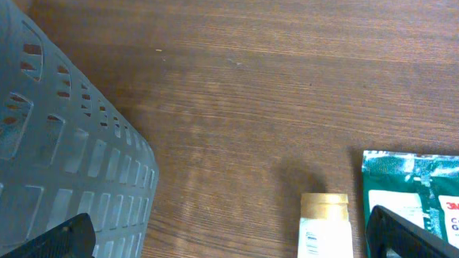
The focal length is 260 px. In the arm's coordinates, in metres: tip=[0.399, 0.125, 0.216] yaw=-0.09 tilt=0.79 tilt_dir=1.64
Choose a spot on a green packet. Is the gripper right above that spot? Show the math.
Green packet: at (422, 185)
Where the gripper would land: (253, 223)
Error right in the image ≈ 0.186 m
Error up in the image ≈ 0.039 m
Image right, in the arm's axes = (cos(yaw), sin(yaw)) = (cos(-0.09), sin(-0.09)) = (0.996, -0.090)
Image up, in the arm's axes = (-sin(yaw), cos(yaw)) = (0.090, 0.996)
Move = error right * image right + error up * image up = 0.186 * (0.996, -0.090) + 0.039 * (0.090, 0.996) = (0.189, 0.022) m
New position = tip + move = (0.399, 0.125) + (0.189, 0.022) = (0.588, 0.147) m
Length of the move = sqrt(0.189^2 + 0.022^2) = 0.190 m
Lined up (within 0.02 m)? 0.190 >= 0.02, so no
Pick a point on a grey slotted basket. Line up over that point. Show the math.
Grey slotted basket: at (62, 161)
Where the gripper would land: (253, 223)
Error right in the image ≈ -0.097 m
Error up in the image ≈ 0.033 m
Image right, in the arm's axes = (cos(yaw), sin(yaw)) = (cos(-0.09), sin(-0.09)) = (0.996, -0.090)
Image up, in the arm's axes = (-sin(yaw), cos(yaw)) = (0.090, 0.996)
Move = error right * image right + error up * image up = -0.097 * (0.996, -0.090) + 0.033 * (0.090, 0.996) = (-0.094, 0.042) m
New position = tip + move = (0.399, 0.125) + (-0.094, 0.042) = (0.305, 0.167) m
Length of the move = sqrt((-0.094)^2 + 0.042^2) = 0.103 m
Already lined up (within 0.02 m)? 0.103 >= 0.02, so no
